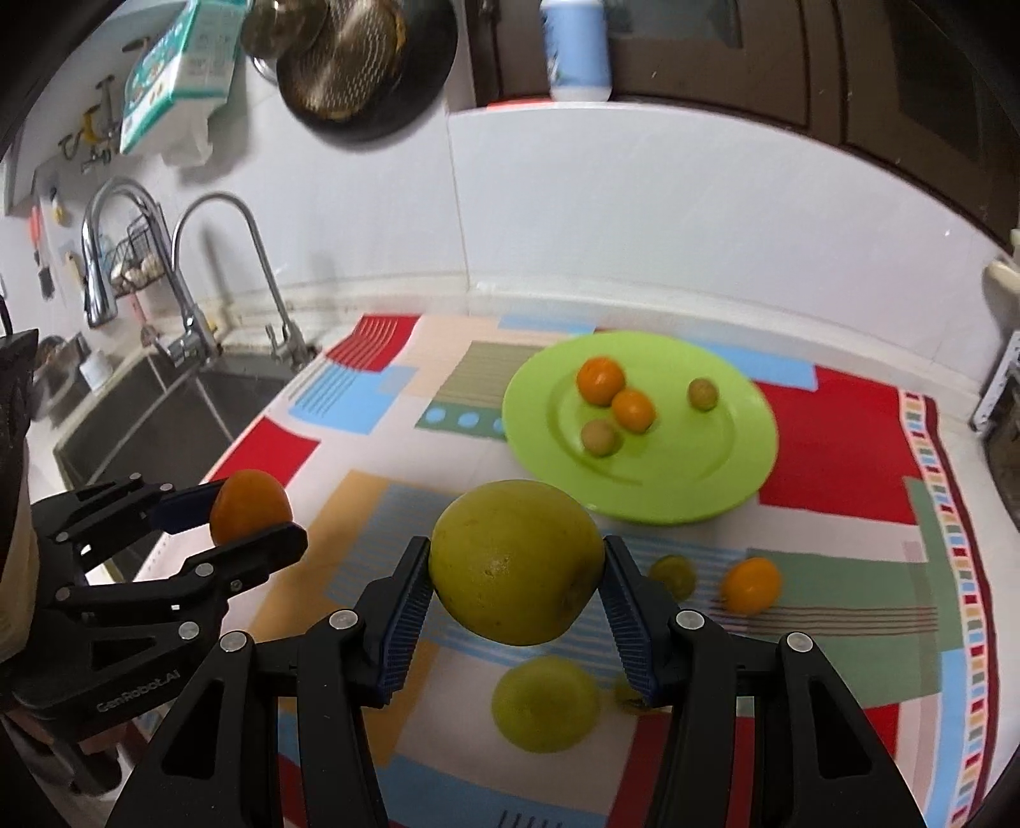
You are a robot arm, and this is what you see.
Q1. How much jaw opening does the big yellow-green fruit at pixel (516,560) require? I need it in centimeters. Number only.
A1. 4.8

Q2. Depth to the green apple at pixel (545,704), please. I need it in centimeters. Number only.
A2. 13.2

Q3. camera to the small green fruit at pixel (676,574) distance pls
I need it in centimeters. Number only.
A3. 18.8

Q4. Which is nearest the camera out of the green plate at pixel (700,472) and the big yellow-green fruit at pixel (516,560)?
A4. big yellow-green fruit

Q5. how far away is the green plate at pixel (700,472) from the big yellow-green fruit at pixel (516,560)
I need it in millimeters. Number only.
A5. 209

